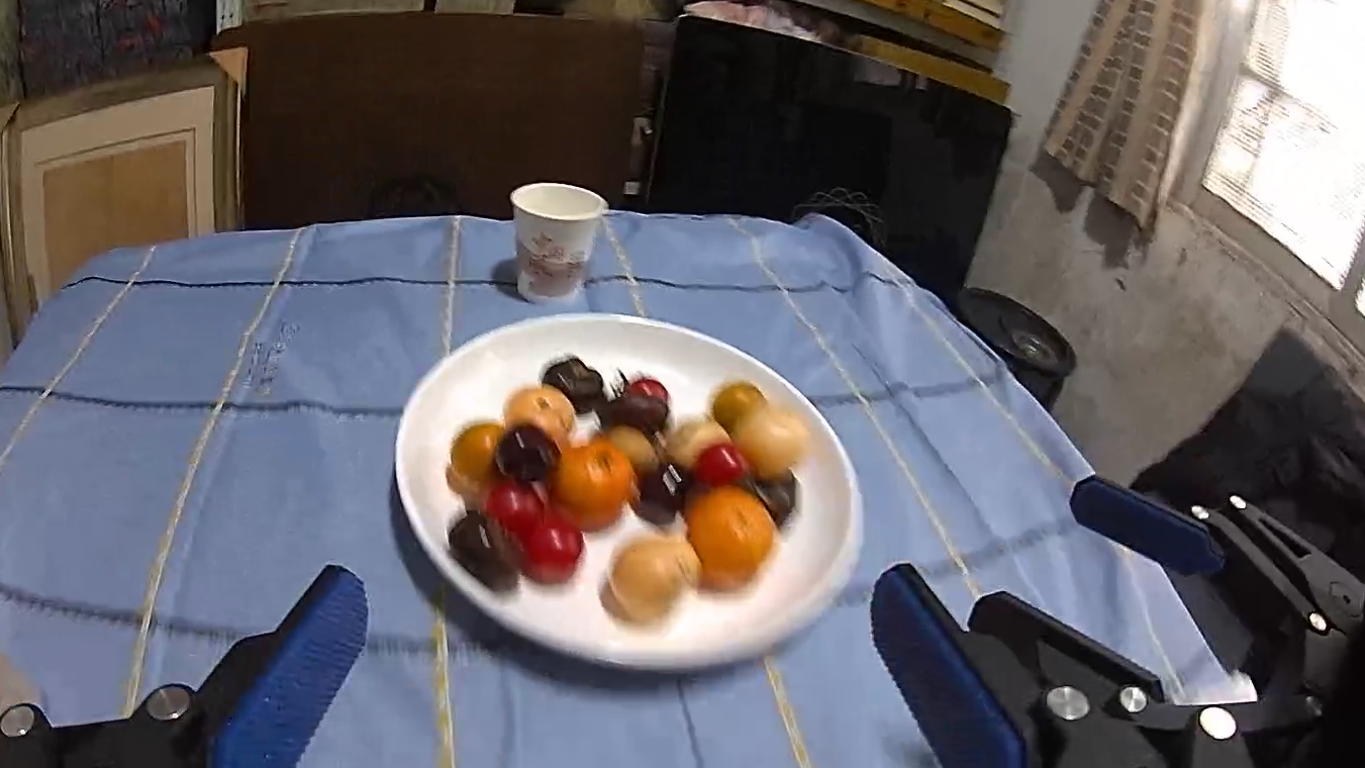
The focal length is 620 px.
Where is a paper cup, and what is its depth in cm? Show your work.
Pixel: (554, 241)
Edge pixels: (515, 242), (594, 236)
Apparent span = sqrt((594 - 515)**2 + (242 - 236)**2) = 79 px
Physical span ~ 6.1 cm
Depth = focal length * physical span / apparent span = 620 * 6.1 / 79 = 47.9 cm
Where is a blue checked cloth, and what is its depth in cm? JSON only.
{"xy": [173, 460], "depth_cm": 30.9}
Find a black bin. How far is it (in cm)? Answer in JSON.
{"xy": [1027, 340], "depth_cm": 130.0}
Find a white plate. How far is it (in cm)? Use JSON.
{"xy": [449, 411], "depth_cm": 35.0}
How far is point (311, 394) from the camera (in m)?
0.375
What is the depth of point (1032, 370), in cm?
122.0
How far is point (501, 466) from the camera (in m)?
0.293
